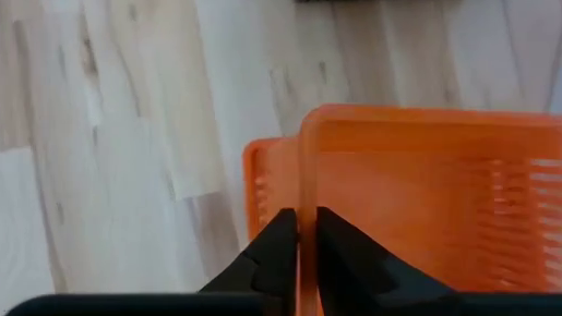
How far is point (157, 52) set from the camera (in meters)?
0.251

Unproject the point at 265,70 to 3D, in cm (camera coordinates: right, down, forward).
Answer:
(-1.1, -6.2, 25.2)

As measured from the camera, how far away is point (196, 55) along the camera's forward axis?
252mm

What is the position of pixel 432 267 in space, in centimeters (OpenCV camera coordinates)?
(8.0, 5.8, 18.7)

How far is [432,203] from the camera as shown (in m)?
0.186

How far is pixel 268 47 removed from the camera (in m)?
0.254

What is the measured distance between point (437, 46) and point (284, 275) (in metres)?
0.244

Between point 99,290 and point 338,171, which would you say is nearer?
point 338,171

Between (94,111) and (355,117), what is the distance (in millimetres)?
207

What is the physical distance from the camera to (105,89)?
248 mm

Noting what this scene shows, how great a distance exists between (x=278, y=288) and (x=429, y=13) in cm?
25.9

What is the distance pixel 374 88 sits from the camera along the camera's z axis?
0.253m

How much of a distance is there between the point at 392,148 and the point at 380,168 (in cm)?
1.2

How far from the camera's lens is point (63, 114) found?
246mm

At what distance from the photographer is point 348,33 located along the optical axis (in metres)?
0.256

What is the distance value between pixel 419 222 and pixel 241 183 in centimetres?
11.8

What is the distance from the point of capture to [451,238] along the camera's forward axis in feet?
0.621

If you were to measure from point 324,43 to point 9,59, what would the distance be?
0.228m

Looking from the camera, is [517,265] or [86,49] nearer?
[517,265]

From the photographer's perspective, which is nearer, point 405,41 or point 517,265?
point 517,265

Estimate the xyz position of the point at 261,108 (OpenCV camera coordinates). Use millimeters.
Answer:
(-14, -35, 250)
